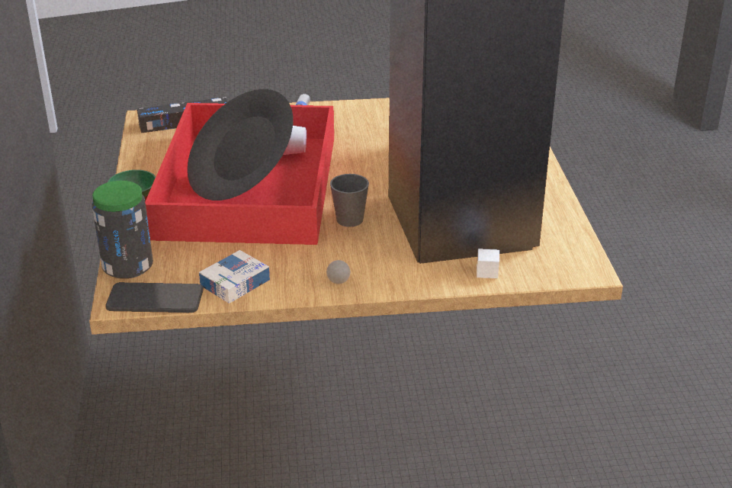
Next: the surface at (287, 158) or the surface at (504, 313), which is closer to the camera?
the surface at (287, 158)
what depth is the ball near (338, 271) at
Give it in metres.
about 1.78 metres
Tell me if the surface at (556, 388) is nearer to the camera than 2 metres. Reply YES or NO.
NO
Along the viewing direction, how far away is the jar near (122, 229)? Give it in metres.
about 1.76 metres
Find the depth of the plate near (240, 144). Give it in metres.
about 2.01 metres
